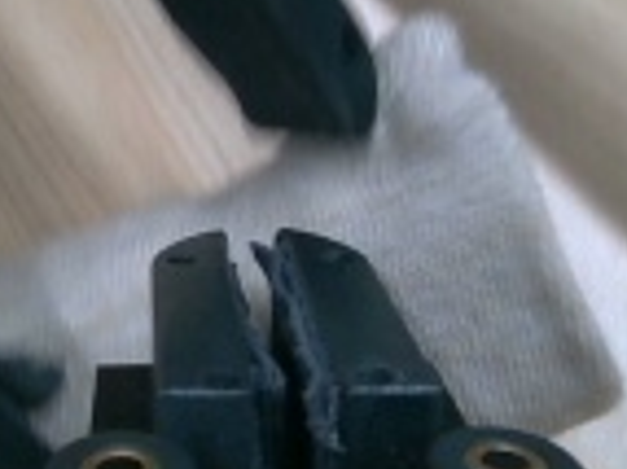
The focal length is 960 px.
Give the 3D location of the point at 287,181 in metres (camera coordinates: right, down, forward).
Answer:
(-0.003, -0.006, 0.107)

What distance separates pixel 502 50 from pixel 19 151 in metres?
0.082

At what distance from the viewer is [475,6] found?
167 millimetres

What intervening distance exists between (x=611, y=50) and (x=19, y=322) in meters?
0.107

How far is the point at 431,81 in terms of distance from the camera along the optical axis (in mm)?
105

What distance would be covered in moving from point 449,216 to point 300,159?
1.9 cm

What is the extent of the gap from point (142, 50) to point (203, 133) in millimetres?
21

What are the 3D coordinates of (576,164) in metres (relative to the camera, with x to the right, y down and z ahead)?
(0.039, -0.011, 0.153)

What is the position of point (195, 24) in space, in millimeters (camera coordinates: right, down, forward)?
(-15, -27, 121)

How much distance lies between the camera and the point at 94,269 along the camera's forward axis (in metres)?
0.105

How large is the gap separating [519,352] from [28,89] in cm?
10.0

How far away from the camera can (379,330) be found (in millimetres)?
71

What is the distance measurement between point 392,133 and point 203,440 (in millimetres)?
50

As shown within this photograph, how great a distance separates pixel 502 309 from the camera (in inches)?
3.92

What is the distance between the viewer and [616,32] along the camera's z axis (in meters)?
0.164

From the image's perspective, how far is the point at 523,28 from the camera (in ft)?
0.542

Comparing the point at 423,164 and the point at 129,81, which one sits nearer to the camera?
the point at 423,164

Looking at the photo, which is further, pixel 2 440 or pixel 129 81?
pixel 129 81

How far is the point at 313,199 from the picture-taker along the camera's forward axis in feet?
0.343

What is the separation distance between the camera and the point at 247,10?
0.112 meters
